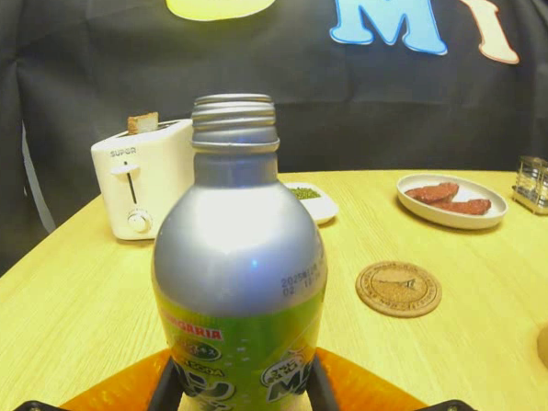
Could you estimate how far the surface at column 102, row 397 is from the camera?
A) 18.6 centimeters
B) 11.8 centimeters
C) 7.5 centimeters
C)

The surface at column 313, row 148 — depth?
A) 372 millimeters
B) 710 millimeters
B)

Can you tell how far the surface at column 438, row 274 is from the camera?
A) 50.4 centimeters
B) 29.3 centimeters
B)

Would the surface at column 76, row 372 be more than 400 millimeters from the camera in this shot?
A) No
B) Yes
A)

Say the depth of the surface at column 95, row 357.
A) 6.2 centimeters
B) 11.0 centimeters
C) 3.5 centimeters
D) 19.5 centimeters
D)

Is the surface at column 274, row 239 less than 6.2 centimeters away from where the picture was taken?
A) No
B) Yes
A)

